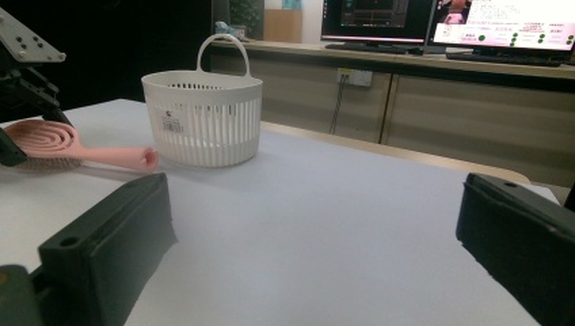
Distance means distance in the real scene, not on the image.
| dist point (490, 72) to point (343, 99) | 0.6 metres. |
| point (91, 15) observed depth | 1.2 metres. |
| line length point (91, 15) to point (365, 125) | 1.3 metres. |
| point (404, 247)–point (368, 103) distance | 1.3 metres. |
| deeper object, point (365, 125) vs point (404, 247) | Point (365, 125). |
